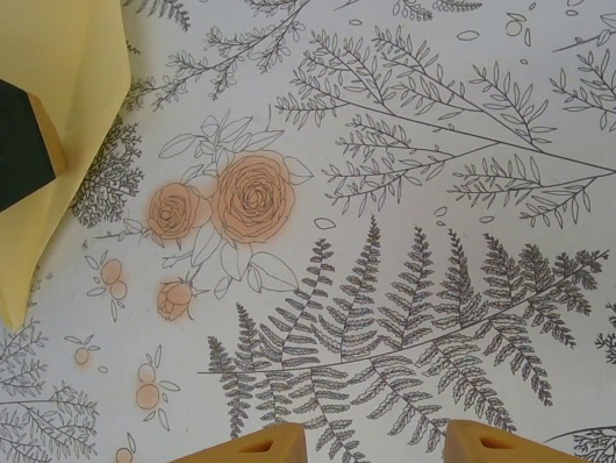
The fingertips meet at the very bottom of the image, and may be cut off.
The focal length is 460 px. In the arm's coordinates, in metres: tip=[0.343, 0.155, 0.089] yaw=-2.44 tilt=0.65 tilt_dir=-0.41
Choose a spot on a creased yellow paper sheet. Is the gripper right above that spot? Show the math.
Creased yellow paper sheet: at (63, 49)
Going straight down, the gripper lands at: (442, 396)
Error right in the picture ≈ -0.185 m
Error up in the picture ≈ 0.165 m
Picture right, in the arm's axes = (cos(yaw), sin(yaw)) = (cos(-2.44), sin(-2.44)) = (-0.764, -0.645)
Picture up, in the arm's axes = (-sin(yaw), cos(yaw)) = (0.645, -0.764)
Move = error right * picture right + error up * picture up = -0.185 * (-0.764, -0.645) + 0.165 * (0.645, -0.764) = (0.248, -0.007) m
Target = tip + move = (0.343, 0.155) + (0.248, -0.007) = (0.591, 0.148) m
Distance to move = sqrt(0.248^2 + (-0.007)^2) = 0.248 m
Lined up (within 0.02 m)? 0.248 >= 0.02, so no
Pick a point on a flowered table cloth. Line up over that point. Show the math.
Flowered table cloth: at (370, 221)
Going straight down, the gripper lands at: (442, 396)
Error right in the picture ≈ -0.025 m
Error up in the picture ≈ 0.066 m
Picture right, in the arm's axes = (cos(yaw), sin(yaw)) = (cos(-2.44), sin(-2.44)) = (-0.764, -0.645)
Picture up, in the arm's axes = (-sin(yaw), cos(yaw)) = (0.645, -0.764)
Move = error right * picture right + error up * picture up = -0.025 * (-0.764, -0.645) + 0.066 * (0.645, -0.764) = (0.062, -0.034) m
Target = tip + move = (0.343, 0.155) + (0.062, -0.034) = (0.405, 0.121) m
Distance to move = sqrt(0.062^2 + (-0.034)^2) = 0.071 m
Lined up to begin with (within 0.02 m)? 0.071 >= 0.02, so no
